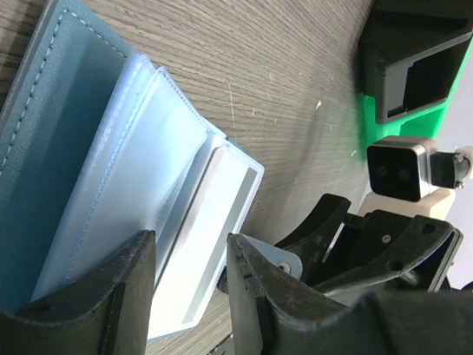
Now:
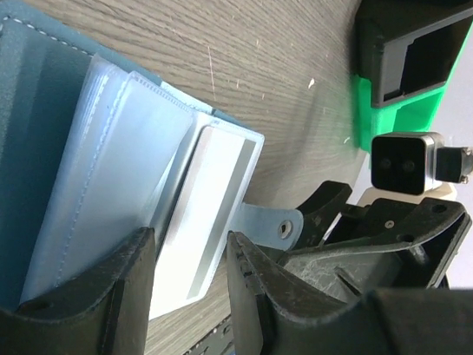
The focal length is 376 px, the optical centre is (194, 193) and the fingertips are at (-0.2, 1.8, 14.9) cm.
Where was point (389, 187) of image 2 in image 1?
[387, 193]
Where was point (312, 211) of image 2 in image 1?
[311, 231]
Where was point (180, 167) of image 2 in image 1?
[193, 187]
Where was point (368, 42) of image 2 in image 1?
[371, 65]
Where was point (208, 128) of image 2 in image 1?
[220, 149]
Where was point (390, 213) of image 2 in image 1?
[386, 227]
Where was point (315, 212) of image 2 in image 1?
[315, 231]
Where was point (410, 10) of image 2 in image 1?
[410, 36]
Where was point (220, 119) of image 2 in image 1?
[231, 144]
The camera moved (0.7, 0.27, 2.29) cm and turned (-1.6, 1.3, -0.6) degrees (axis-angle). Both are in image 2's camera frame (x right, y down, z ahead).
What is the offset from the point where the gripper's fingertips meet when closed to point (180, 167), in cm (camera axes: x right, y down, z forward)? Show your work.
Same point in image 1: (193, 187)
Lens distortion: small
Corrected for the turn = (193, 187) rotated by (1.6, -1.3, 0.6) degrees = (185, 176)
Shift in y = 176 - 167 = 9 px, too small to triangulate
Estimated depth ≈ 14.1 cm
Right of the camera = (x - centre x) · depth / focal length = (180 - 194) · 14.1 / 376 = -0.5 cm
Down from the camera = (y - centre y) · depth / focal length = (167 - 193) · 14.1 / 376 = -1.0 cm
From the fingertips = (right, down, depth) - fingertips = (-0.5, -1.0, 14.1) - (-0.2, 1.8, 14.9) = (-0.3, -2.8, -0.8) cm
If I closed now, would that point be between the fingertips? no
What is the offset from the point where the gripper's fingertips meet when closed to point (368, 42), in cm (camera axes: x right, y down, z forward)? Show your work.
Same point in image 1: (371, 65)
Lens distortion: small
Corrected for the turn = (371, 65) rotated by (1.6, -1.3, 0.6) degrees = (364, 56)
Shift in y = 56 - 42 = 14 px
Pixels from centre = 56 - 193 = -137 px
Depth = (focal length · move down - pixels from centre · move ahead) / shift = (376 · 0.27 - (-137) · 2.29) / 14 = (101.52 - (-313.73)) / 14 = 415.25 / 14 = 29.7 cm
Right of the camera ≈ 13.9 cm
Down from the camera ≈ -12.0 cm
From the fingertips = (right, down, depth) - fingertips = (13.9, -12.0, 29.7) - (-0.2, 1.8, 14.9) = (14.1, -13.8, 14.8) cm
If I closed now, would that point be between the fingertips? no
